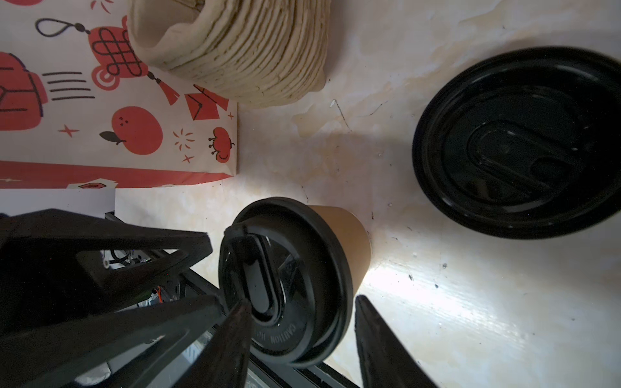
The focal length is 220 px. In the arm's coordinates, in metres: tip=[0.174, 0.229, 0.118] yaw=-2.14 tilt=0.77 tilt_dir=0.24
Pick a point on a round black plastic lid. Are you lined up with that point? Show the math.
Round black plastic lid: pixel (285, 278)
Where the gripper would land if lowered vertically: (312, 305)
Gap right in the picture ≈ -0.015 m
Gap up in the picture ≈ 0.008 m
Picture right, in the arm's axes = (cos(yaw), sin(yaw)) = (cos(-2.14), sin(-2.14)) = (-0.539, -0.842)
Picture up, in the arm's axes = (-sin(yaw), cos(yaw)) = (0.842, -0.539)
Move = gap right * picture right + gap up * picture up = -0.015 * (-0.539, -0.842) + 0.008 * (0.842, -0.539) = (0.015, 0.008) m
Goal = tip + move = (0.174, 0.229) + (0.015, 0.008) = (0.189, 0.237) m
Length of the move = sqrt(0.015^2 + 0.008^2) = 0.017 m
Lined up (within 0.02 m)? 0.017 < 0.02, so yes
